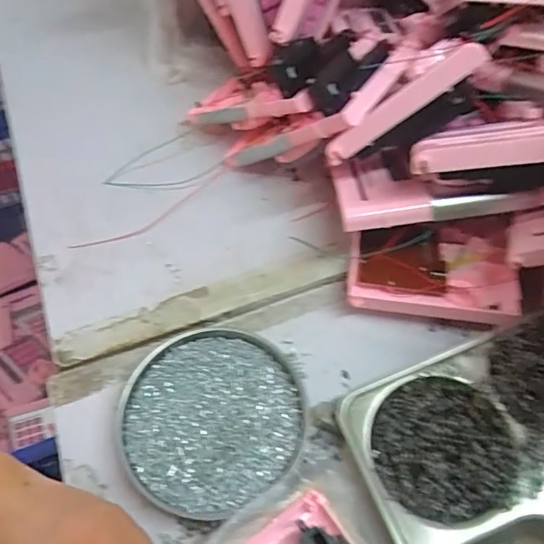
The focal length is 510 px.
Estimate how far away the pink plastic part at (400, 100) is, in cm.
38.3
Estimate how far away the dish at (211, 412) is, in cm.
38.1
